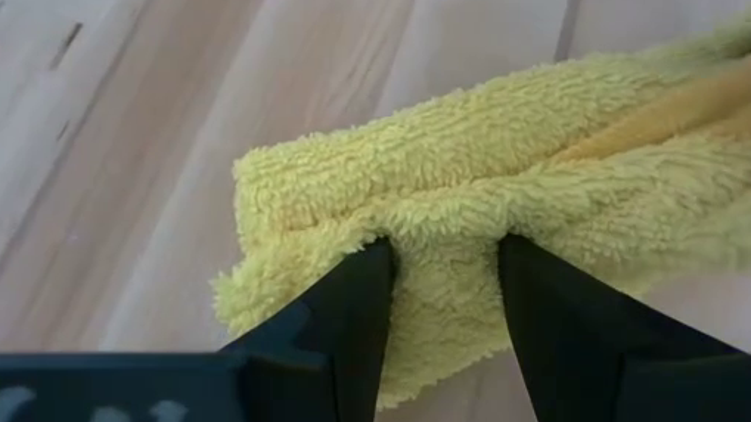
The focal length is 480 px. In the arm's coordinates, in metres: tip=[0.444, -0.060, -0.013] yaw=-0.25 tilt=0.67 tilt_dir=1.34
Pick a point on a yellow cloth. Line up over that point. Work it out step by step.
Yellow cloth: at (664, 157)
Spot straight below the gripper: (439, 258)
Error right in the picture ≈ 0.049 m
Error up in the picture ≈ 0.021 m
Picture right, in the arm's axes = (cos(yaw), sin(yaw)) = (cos(-0.25), sin(-0.25)) = (0.969, -0.247)
Picture up, in the arm's axes = (-sin(yaw), cos(yaw)) = (0.247, 0.969)
Move = error right · picture right + error up · picture up = 0.049 · (0.969, -0.247) + 0.021 · (0.247, 0.969) = (0.053, 0.008) m
Goal = tip + move = (0.444, -0.060) + (0.053, 0.008) = (0.497, -0.052) m
Length of the move = √(0.053² + 0.008²) = 0.054 m
Lined up before the move (within 0.02 m)? 0.054 ≥ 0.02, so no
